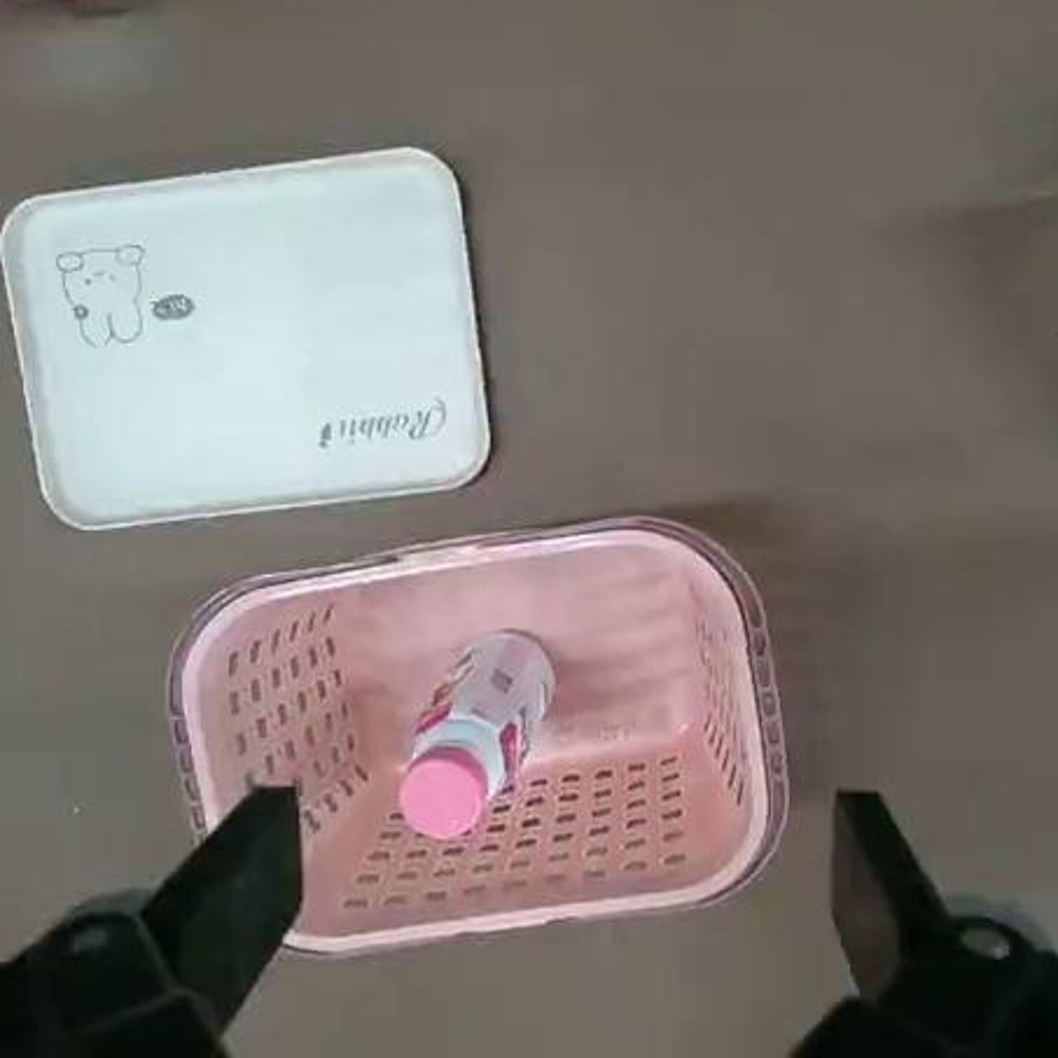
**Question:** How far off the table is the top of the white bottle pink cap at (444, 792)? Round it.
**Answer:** 20 centimetres.

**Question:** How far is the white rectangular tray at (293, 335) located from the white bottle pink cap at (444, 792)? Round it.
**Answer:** 33 centimetres.

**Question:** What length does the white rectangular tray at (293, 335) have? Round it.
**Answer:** 31 centimetres.

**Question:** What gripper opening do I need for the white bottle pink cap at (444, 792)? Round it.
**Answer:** 4 centimetres.

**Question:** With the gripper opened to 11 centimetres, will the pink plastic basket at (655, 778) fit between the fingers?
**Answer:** No.

